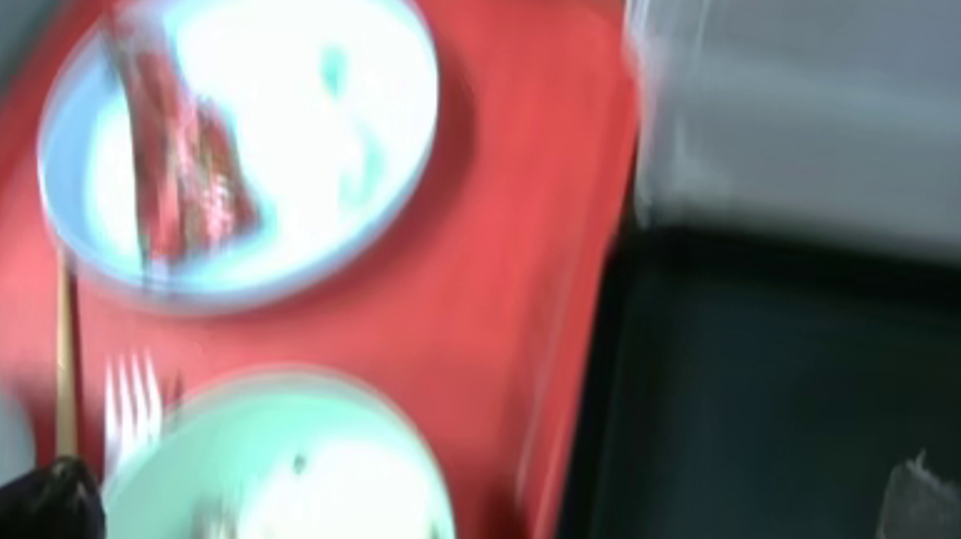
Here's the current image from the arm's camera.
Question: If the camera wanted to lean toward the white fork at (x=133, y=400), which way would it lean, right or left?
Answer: Left.

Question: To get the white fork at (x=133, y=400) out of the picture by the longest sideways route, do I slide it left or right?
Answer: Right.

